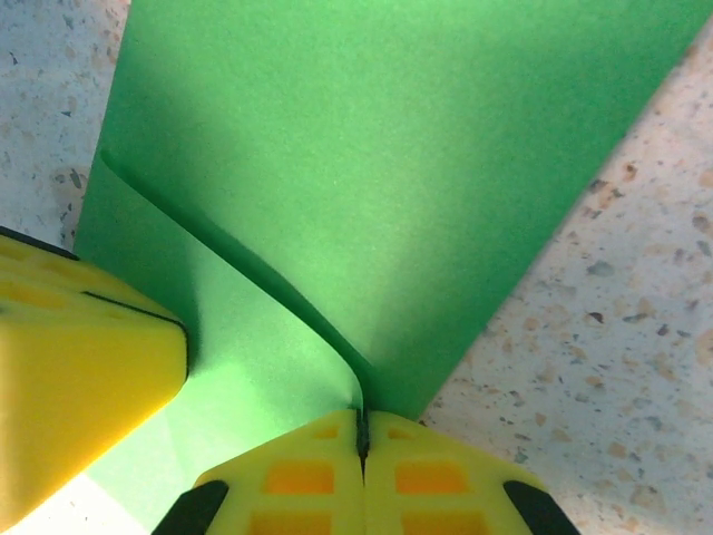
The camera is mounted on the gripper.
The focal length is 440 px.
Relative to the camera, the spot at <461, 338> sits at a depth of 8.2 centimetres.
The real-world distance between the spot at <306, 108> and the spot at <668, 333> is approximately 7.5 centimetres.
From the viewpoint of this photo, the spot at <668, 333> is 7.0 centimetres away.
The spot at <396, 272> has a depth from the camera of 8.4 centimetres.
